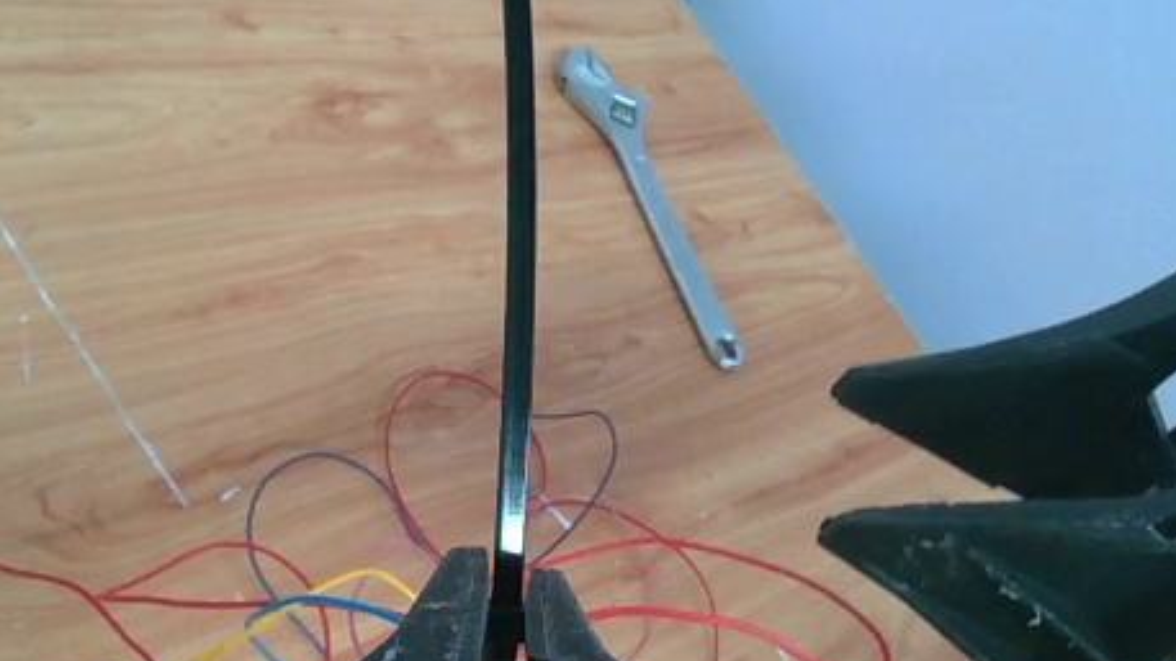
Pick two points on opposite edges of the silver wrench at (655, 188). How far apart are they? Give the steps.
Physical size ≈ 23.0 cm
Endpoints: (576, 47), (743, 346)
Size in the image = √((743 − 576)² + (346 − 47)²) = 342 px
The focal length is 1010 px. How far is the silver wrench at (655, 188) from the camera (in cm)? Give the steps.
Depth = focal length × physical size / size in the image = 1010 × 23.0 / 342 = 67.9 cm
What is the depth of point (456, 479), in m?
0.47
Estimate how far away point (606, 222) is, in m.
0.62
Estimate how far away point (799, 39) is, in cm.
81.2
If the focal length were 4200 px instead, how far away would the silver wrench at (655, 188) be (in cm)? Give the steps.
Depth = focal length × physical size / size in the image = 4200 × 23.0 / 342 = 282.5 cm
